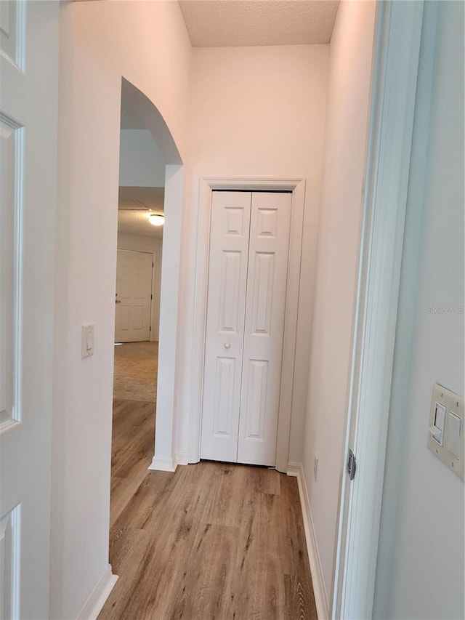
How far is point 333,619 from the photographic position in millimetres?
798

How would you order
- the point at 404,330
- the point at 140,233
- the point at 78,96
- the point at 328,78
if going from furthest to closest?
the point at 140,233 → the point at 328,78 → the point at 78,96 → the point at 404,330

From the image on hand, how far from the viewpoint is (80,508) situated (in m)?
1.16

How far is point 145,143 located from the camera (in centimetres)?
323

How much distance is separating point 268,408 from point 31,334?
6.43ft

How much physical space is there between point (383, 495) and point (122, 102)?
267 cm

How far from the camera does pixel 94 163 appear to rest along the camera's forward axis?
1.12 m

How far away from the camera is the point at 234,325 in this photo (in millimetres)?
2393

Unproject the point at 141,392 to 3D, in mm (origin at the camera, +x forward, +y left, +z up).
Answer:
(4039, 1159, -1053)

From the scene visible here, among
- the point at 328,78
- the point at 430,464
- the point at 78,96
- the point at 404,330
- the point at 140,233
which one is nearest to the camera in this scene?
the point at 430,464

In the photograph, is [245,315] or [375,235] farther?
[245,315]

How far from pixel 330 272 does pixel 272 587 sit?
1504 millimetres

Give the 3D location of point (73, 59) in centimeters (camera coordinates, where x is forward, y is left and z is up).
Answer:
(96, 48, 75)

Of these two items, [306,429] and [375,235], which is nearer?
[375,235]

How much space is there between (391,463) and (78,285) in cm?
105

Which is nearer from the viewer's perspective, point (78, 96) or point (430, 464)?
point (430, 464)

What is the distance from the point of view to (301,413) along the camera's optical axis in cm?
233

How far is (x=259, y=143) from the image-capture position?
2.24 metres

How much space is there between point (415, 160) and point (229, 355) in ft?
6.20

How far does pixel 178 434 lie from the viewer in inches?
95.0

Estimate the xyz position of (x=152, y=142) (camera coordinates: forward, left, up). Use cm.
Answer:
(322, 81, 170)

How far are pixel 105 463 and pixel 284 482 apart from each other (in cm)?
141

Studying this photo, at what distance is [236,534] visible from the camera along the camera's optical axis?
5.71ft
